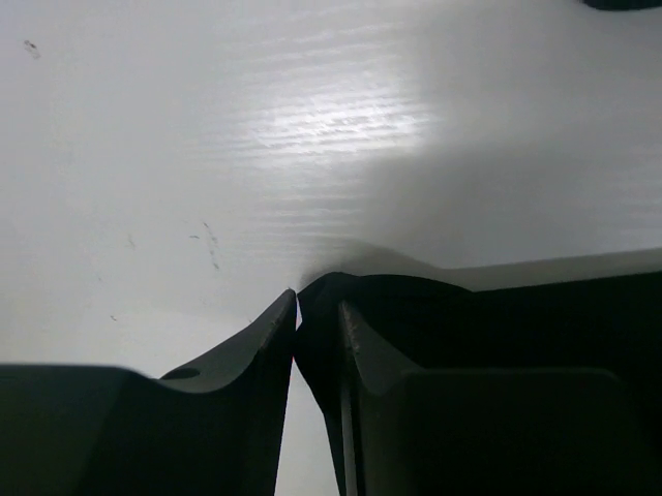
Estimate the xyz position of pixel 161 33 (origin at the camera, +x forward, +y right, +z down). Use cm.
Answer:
(14.1, -5.9, -7.6)

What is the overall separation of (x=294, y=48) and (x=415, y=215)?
67mm

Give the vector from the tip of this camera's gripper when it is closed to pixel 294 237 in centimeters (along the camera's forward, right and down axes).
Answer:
(0.2, -0.8, -2.2)

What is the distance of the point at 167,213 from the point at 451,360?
0.12m

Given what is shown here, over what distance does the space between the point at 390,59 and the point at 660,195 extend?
0.09 m

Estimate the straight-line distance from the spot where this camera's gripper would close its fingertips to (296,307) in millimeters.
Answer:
9

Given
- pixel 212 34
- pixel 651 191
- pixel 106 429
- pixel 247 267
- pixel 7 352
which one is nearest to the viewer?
pixel 106 429

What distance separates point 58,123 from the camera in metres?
0.17

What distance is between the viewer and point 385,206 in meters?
0.14

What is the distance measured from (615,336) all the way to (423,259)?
62mm

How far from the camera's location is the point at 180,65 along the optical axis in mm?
142

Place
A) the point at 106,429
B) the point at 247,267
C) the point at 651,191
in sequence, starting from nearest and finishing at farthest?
the point at 106,429, the point at 651,191, the point at 247,267

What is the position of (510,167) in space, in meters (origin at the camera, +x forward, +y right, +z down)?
(0.123, 0.055, -0.026)

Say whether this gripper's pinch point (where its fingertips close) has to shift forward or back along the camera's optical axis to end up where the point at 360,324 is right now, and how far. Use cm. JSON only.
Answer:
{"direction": "back", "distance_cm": 4.2}

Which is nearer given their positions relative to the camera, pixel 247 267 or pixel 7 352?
pixel 247 267

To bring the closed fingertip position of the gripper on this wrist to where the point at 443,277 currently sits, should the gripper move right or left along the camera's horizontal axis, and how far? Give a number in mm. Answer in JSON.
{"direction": "right", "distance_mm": 45}

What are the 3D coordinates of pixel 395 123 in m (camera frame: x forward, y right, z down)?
(0.128, 0.020, -0.041)

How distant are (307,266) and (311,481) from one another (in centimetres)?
11.1

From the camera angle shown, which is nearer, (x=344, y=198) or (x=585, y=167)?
(x=585, y=167)

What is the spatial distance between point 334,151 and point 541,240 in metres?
0.07

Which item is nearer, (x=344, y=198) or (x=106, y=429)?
(x=106, y=429)

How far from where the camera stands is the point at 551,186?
0.12 metres

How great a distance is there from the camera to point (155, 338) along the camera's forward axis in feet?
0.62

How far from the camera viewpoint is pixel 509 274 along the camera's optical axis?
133 mm

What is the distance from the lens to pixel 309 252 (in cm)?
15.2

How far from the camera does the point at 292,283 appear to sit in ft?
0.52

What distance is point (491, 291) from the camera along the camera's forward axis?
0.13m
